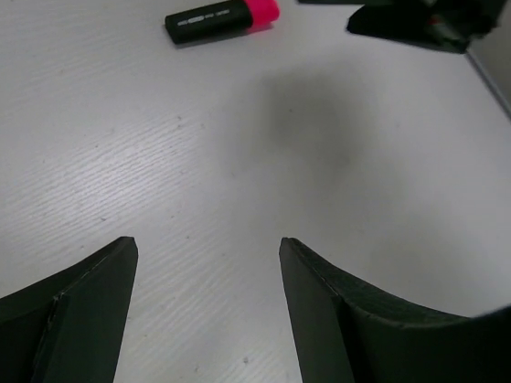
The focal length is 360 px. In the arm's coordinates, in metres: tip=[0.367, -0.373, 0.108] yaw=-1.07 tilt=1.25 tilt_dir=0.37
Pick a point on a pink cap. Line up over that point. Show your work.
Pink cap: pixel (264, 7)
Going straight down, the gripper lands at: (160, 275)
Gap right in the image ≈ 0.074 m
Gap up in the image ≈ 0.231 m
Image right, in the arm's axes = (cos(yaw), sin(yaw)) = (cos(-1.07), sin(-1.07)) = (0.480, -0.877)
Image up, in the arm's axes = (-sin(yaw), cos(yaw)) = (0.877, 0.480)
Move = gap right × image right + gap up × image up = 0.074 × (0.480, -0.877) + 0.231 × (0.877, 0.480) = (0.238, 0.046) m
New position = tip + move = (0.367, -0.373) + (0.238, 0.046) = (0.605, -0.327) m
Distance to move = √(0.238² + 0.046²) = 0.242 m
Lined up to begin with (within 0.02 m)? 0.242 ≥ 0.02, so no
